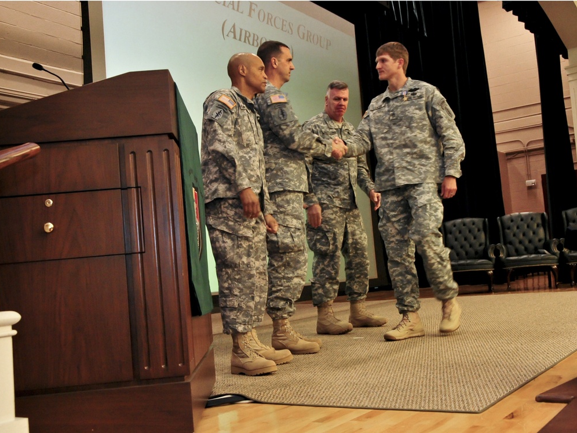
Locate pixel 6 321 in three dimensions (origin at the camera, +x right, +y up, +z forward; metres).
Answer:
(-0.53, -0.20, 1.06)

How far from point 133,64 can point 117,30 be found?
0.85ft

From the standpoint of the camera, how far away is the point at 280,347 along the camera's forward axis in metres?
2.64

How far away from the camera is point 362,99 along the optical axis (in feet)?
24.1

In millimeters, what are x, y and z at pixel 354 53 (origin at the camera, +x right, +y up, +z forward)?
(835, 2056, 7099)

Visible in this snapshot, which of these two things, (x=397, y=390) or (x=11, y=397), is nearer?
(x=11, y=397)

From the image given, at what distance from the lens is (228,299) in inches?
82.3

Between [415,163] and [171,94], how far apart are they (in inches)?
66.4

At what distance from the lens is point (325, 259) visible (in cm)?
325

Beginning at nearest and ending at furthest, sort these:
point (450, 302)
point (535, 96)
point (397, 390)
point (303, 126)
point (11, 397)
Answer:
point (11, 397) < point (397, 390) < point (450, 302) < point (303, 126) < point (535, 96)

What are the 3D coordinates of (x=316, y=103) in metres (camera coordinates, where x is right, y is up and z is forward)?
(0.31, 1.25, 6.23)

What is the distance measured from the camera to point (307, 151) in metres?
2.63

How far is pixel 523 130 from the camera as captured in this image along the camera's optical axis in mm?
10395

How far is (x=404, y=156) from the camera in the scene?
2.86m

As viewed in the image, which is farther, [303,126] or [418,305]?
[303,126]

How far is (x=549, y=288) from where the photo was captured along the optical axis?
6.62 meters

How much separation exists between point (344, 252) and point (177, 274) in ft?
6.88

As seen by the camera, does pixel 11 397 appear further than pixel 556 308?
No

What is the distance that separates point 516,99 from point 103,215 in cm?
1059

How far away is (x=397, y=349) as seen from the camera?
2.47m

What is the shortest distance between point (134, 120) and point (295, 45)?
4940 mm

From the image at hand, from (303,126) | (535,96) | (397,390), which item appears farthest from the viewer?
(535,96)

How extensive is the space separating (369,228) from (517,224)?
1999 mm
